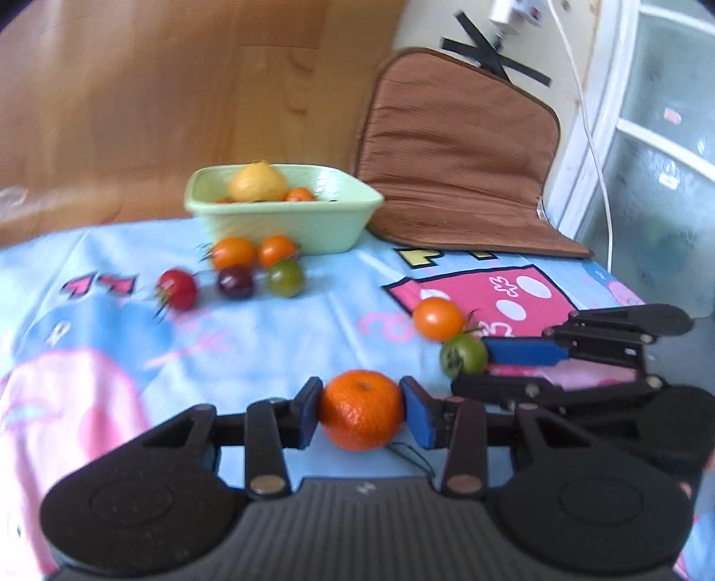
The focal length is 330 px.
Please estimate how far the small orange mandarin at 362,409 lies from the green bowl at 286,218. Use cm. The distance is about 17.2cm.
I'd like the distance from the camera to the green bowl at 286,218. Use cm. The green bowl at 286,218 sits about 24.7cm away.
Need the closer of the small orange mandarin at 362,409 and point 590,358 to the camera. I'd say the small orange mandarin at 362,409.
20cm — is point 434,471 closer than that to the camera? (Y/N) Y
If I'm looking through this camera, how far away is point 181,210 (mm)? Roughly 335mm from the viewpoint.
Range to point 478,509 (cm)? I'd estimate 4.9cm.
